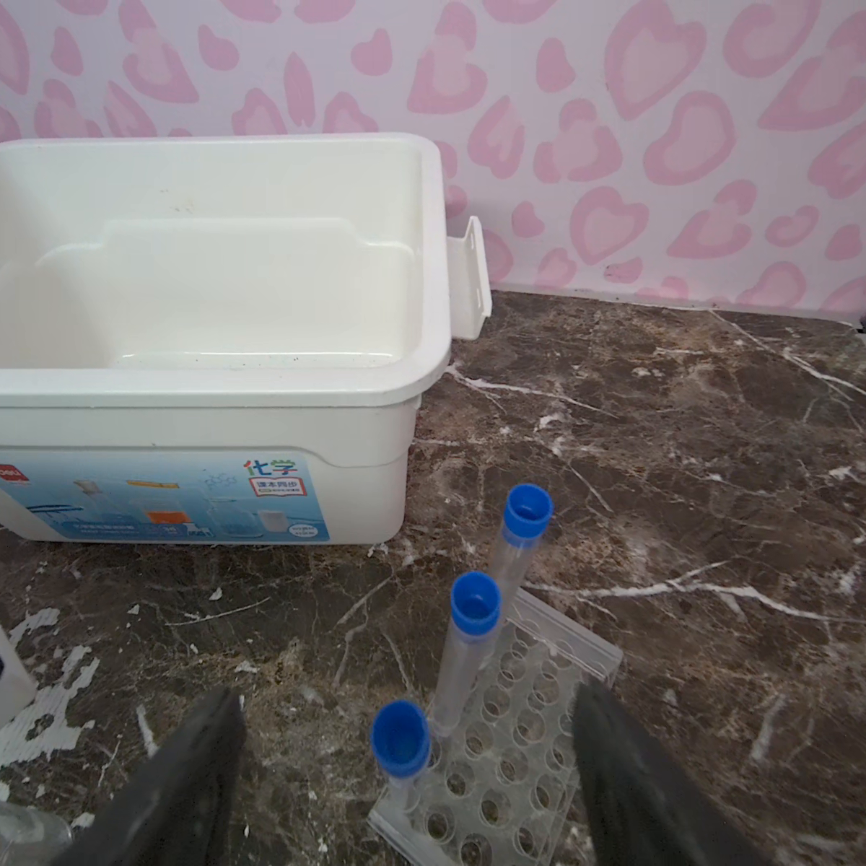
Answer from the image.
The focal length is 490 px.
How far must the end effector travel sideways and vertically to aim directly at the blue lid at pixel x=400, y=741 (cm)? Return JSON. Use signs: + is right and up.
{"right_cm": 0.1, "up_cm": -3.9}

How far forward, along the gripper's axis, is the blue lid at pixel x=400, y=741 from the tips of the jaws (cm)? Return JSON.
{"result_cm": 1.9}

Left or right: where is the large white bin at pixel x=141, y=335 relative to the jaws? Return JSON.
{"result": "left"}

